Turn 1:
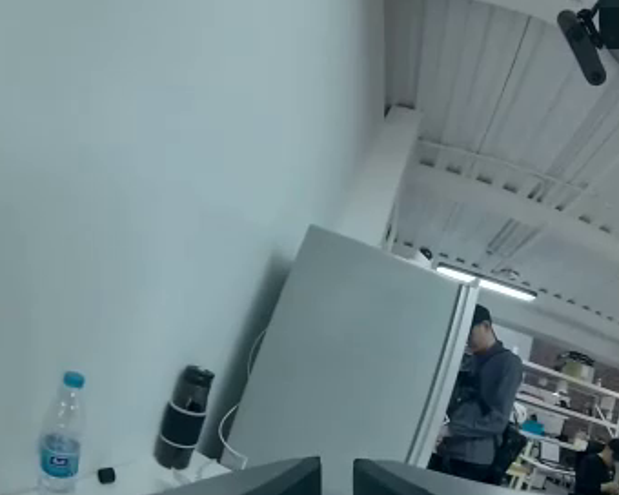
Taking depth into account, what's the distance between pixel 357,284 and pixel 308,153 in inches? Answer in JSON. {"estimate_in": 20.4}
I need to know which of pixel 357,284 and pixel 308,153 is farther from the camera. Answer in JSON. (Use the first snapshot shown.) {"estimate": "pixel 308,153"}
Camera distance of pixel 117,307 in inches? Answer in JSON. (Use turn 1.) {"estimate_in": 16.7}
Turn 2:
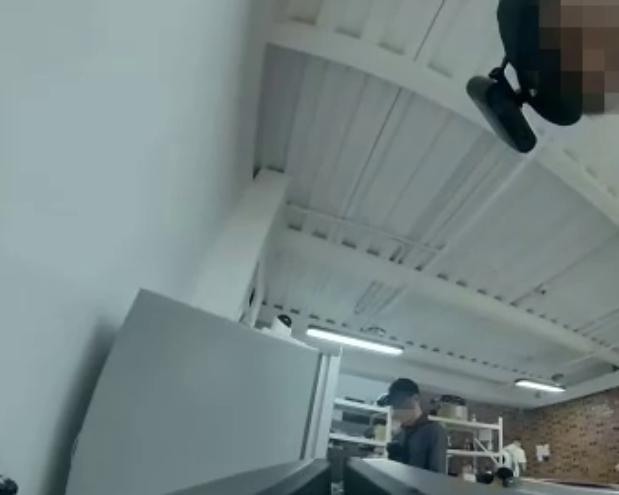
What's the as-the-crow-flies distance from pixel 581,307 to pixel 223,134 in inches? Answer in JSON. {"estimate_in": 144.3}
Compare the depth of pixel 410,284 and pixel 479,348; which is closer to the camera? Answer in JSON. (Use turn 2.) {"estimate": "pixel 410,284"}
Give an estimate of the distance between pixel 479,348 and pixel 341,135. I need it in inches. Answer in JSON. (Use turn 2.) {"estimate_in": 132.0}
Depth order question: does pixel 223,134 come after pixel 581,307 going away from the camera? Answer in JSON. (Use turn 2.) {"estimate": false}
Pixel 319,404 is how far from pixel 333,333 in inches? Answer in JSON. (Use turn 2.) {"estimate_in": 93.7}
